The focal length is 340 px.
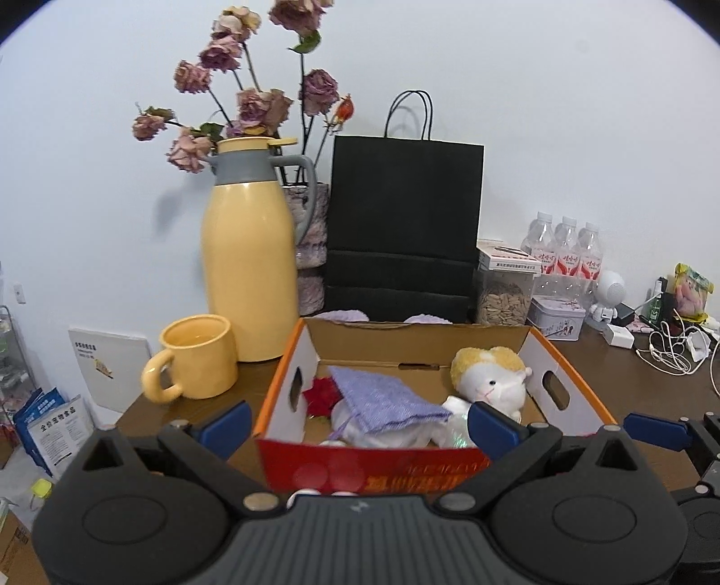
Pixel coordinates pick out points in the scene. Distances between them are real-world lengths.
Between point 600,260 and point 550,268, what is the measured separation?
0.13 meters

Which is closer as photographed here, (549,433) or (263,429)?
(549,433)

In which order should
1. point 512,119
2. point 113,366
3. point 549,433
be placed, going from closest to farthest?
point 549,433 → point 512,119 → point 113,366

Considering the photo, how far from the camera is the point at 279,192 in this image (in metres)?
0.42

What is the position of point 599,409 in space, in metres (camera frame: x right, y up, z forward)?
(0.240, -0.085, 0.265)

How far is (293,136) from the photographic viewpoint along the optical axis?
1.858 feet

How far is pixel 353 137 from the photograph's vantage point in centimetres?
48.6

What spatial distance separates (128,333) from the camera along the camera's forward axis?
81.5 cm

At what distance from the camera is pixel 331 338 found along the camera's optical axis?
1.470 ft

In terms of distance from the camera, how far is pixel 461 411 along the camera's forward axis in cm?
34.0

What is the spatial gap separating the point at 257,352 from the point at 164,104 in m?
0.63

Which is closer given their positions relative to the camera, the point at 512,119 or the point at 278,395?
the point at 278,395

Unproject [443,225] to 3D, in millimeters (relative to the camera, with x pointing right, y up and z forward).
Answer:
(136, 163, 519)

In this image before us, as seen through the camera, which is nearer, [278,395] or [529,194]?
[278,395]

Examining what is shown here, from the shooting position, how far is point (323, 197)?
1.779 feet

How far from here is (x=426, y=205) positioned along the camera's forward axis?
1.681ft

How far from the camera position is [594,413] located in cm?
27.1

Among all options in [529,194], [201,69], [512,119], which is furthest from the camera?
[529,194]

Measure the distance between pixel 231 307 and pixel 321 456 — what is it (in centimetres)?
26.4

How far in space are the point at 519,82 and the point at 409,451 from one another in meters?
0.68

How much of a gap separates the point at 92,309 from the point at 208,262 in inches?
29.29

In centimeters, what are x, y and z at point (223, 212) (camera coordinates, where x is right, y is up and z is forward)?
(-17.5, 14.4, 38.5)

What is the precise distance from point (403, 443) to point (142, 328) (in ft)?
2.74
